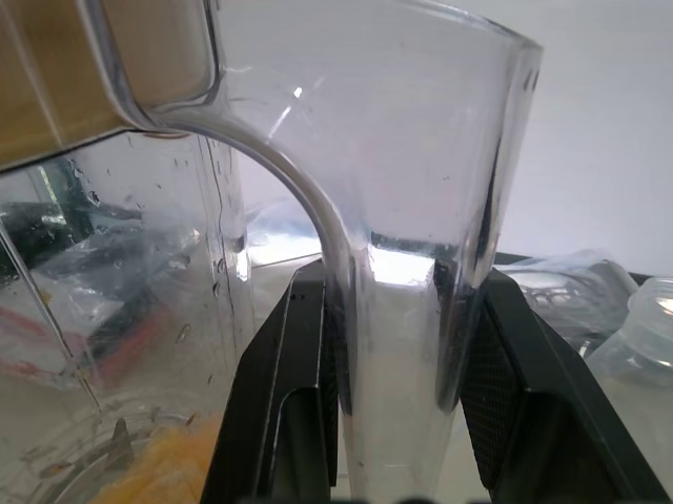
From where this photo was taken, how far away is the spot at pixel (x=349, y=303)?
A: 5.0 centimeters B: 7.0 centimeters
B
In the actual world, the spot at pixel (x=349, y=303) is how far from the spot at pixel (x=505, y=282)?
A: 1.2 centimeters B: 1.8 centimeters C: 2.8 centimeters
C
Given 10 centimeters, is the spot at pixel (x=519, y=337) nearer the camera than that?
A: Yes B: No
A
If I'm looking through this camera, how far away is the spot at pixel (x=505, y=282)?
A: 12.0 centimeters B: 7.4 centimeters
B
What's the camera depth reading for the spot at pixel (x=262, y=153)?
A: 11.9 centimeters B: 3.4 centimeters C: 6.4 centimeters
C
